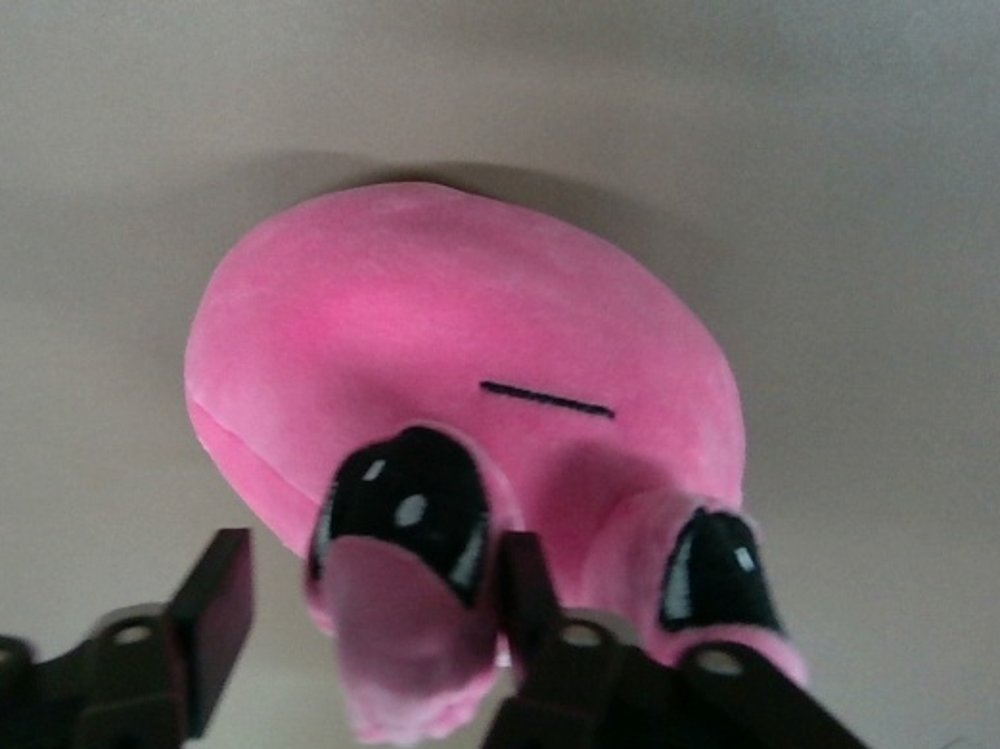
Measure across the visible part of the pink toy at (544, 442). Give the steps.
Real size ≈ 13.6 cm
Endpoints: (258, 513), (736, 396)
Size in the image = √((736 − 258)² + (513 − 396)²) = 492 px
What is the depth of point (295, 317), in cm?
19.7
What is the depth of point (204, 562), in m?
0.142
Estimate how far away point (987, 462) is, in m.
0.335
